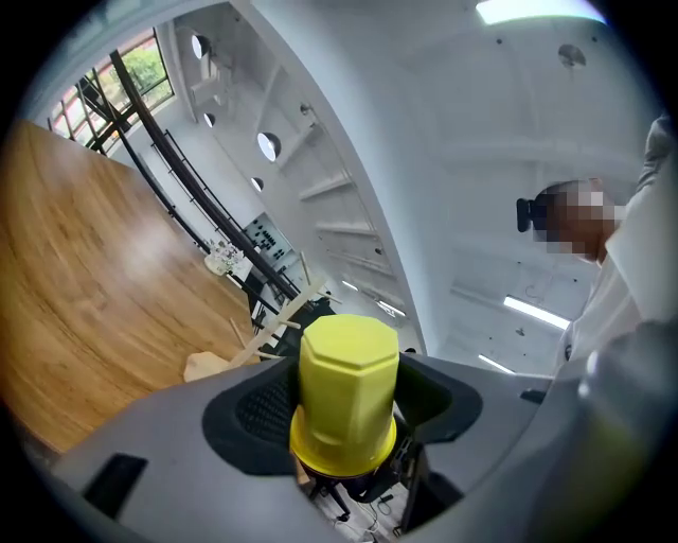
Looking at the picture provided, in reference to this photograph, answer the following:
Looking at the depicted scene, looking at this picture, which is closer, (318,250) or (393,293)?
(393,293)

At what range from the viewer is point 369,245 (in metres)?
5.118

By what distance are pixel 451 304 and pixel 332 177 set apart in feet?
16.203

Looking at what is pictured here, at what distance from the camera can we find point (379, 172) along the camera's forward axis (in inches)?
56.81

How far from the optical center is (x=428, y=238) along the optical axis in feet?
7.351

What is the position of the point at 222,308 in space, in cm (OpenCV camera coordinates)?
(-48.1, 14.0, 56.0)

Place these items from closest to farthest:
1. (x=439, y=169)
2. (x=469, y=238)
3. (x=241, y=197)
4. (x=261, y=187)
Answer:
(x=439, y=169) < (x=469, y=238) < (x=261, y=187) < (x=241, y=197)

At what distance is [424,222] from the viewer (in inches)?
81.88

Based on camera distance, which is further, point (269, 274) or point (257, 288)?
point (257, 288)

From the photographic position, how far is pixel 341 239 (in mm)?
6208

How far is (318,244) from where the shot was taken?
25.419ft

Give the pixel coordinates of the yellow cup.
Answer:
(345, 391)

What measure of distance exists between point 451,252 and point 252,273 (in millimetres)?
7319

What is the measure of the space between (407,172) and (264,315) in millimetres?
5470

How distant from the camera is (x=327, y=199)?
17.085 ft

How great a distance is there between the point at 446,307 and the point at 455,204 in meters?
2.553

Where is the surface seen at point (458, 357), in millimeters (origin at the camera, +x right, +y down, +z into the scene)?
(3873, 2778, 4226)

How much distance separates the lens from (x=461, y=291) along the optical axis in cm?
326.7

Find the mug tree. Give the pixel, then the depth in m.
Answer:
[272, 326], 0.299 m
